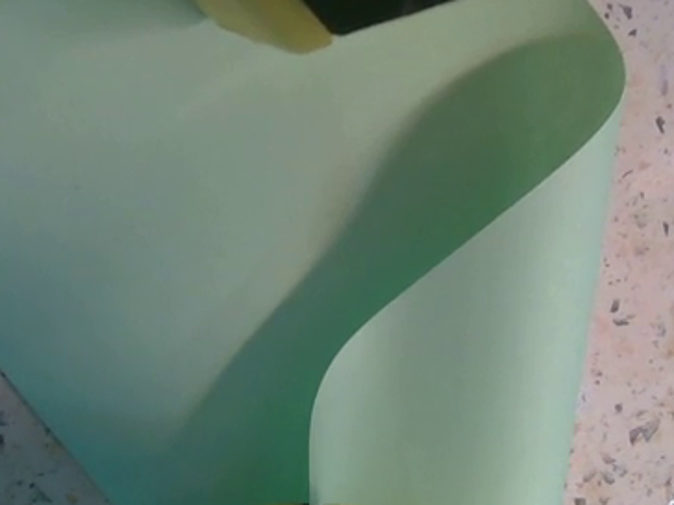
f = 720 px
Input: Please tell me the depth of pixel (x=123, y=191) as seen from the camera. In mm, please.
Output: Pixel (x=123, y=191) is at a depth of 93 mm.
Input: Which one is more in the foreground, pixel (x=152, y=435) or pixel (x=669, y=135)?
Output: Between pixel (x=152, y=435) and pixel (x=669, y=135), the one more in the foreground is pixel (x=152, y=435).
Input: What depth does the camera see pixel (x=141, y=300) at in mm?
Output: The depth of pixel (x=141, y=300) is 94 mm.
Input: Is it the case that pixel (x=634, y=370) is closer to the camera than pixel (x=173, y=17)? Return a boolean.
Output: False
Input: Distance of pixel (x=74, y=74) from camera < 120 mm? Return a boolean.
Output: True
